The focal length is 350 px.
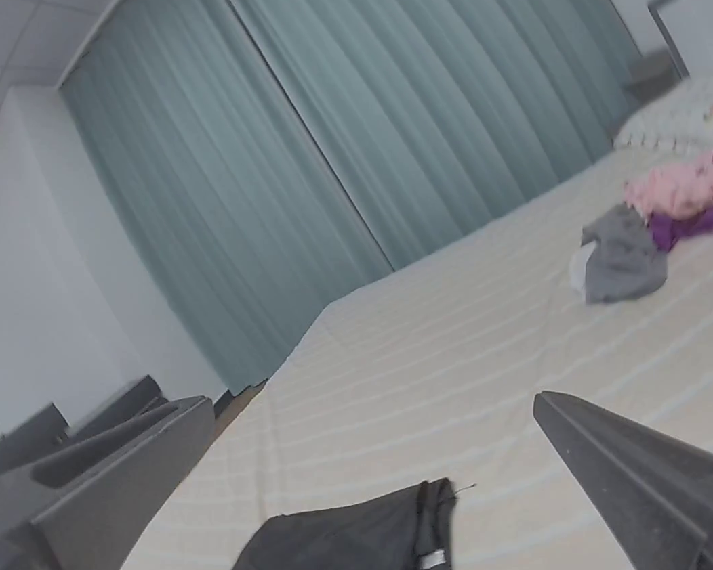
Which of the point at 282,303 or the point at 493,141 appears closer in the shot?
the point at 493,141

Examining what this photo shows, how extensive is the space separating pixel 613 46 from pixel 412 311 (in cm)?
161.7

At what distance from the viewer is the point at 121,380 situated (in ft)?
7.461

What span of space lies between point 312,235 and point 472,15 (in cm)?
142.5

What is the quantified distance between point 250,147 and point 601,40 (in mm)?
1947

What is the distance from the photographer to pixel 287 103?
5.581 feet

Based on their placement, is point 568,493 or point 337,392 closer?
point 568,493

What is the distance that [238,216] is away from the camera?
2.030 metres

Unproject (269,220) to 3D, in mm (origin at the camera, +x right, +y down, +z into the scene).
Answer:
(-507, -368, 1988)

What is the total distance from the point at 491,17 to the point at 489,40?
11.5 centimetres

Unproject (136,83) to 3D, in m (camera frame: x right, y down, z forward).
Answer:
(-1.500, -1.293, 1.876)

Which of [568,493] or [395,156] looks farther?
[395,156]

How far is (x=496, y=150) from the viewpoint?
1550 millimetres

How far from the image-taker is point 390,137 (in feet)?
5.416

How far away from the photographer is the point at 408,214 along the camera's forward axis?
1780 millimetres

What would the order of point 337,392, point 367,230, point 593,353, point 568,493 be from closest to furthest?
1. point 568,493
2. point 593,353
3. point 337,392
4. point 367,230

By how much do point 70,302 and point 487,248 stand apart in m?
2.695

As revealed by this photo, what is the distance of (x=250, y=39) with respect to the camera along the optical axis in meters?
1.603

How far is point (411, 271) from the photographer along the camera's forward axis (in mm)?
1488

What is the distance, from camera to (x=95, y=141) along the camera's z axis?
7.005 feet

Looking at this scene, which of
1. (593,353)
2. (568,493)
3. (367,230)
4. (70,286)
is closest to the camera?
(568,493)

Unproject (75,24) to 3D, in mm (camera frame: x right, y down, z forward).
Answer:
(-1978, -1697, 1592)

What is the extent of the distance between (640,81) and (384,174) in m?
1.355
